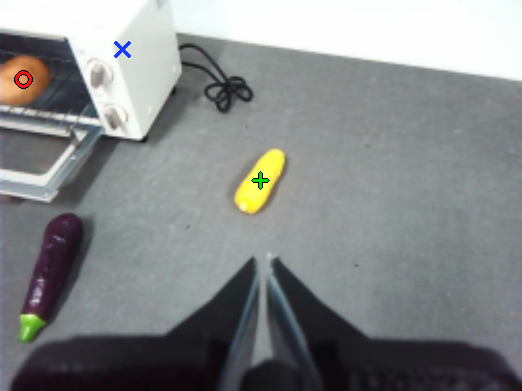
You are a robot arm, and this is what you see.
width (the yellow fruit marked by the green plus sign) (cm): 4
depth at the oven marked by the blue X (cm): 49
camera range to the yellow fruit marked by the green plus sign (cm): 55
